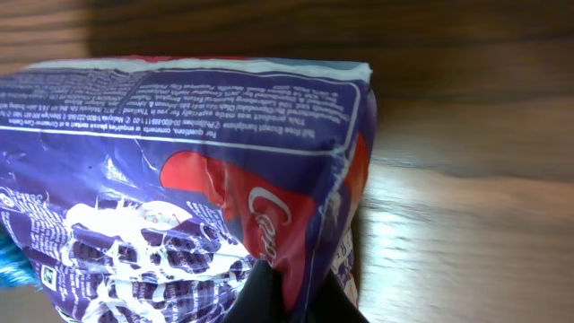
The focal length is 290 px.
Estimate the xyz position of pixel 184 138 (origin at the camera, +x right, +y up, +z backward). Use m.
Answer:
(-0.024, 0.005, -0.071)

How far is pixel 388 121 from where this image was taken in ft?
0.32

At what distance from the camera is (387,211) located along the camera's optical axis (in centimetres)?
11.2

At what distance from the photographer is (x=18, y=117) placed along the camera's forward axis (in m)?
0.08

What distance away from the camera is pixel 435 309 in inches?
4.97

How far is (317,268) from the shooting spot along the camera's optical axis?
7.1 cm

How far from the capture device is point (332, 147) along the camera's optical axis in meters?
0.07

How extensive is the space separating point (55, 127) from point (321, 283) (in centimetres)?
7.9

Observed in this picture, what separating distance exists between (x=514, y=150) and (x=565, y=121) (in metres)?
0.01

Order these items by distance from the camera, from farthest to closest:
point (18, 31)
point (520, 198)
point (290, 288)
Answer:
1. point (18, 31)
2. point (520, 198)
3. point (290, 288)

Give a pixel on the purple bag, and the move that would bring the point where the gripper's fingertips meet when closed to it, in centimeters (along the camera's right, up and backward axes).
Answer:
[179, 171], offset (-2.6, 3.2, 2.3)

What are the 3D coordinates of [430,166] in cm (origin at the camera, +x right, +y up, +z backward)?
(5.0, -0.2, -10.0)

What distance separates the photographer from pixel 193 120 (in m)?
0.07

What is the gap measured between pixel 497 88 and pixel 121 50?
13.5 centimetres

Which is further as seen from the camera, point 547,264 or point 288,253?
point 547,264

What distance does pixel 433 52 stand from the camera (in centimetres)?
8.5

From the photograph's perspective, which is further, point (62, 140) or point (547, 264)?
point (547, 264)

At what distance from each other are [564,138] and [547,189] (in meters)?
0.02
